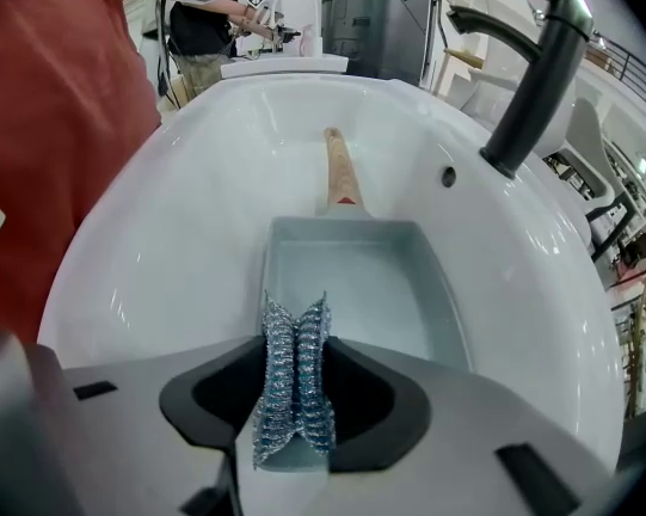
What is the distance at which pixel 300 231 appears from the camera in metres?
0.180

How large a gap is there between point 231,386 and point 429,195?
22.6 cm

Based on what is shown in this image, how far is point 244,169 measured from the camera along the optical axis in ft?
0.653

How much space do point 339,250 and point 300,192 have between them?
3.91 inches

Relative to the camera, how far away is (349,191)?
0.613 feet

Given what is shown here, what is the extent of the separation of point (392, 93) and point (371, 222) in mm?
242

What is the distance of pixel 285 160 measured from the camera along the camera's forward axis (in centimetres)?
25.9

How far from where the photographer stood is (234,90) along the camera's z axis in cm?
19.4

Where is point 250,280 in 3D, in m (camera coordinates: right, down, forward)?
(-0.070, 0.022, 0.163)

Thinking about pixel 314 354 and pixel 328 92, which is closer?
pixel 314 354

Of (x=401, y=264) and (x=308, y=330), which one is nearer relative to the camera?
(x=308, y=330)

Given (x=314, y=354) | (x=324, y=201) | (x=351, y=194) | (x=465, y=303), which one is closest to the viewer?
(x=314, y=354)

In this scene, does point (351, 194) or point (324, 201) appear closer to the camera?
point (351, 194)

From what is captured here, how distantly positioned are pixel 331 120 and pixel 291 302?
306 mm

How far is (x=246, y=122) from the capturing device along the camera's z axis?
0.685ft

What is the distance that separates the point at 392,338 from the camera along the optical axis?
6.38 inches

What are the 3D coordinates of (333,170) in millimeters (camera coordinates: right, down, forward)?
(14, -102, 197)

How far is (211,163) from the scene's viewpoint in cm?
14.4

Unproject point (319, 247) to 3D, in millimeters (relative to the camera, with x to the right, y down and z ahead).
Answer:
(-4, -11, 193)

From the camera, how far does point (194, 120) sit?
12.9 cm

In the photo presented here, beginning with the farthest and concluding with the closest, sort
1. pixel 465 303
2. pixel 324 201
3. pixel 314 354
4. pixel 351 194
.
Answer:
1. pixel 324 201
2. pixel 351 194
3. pixel 465 303
4. pixel 314 354
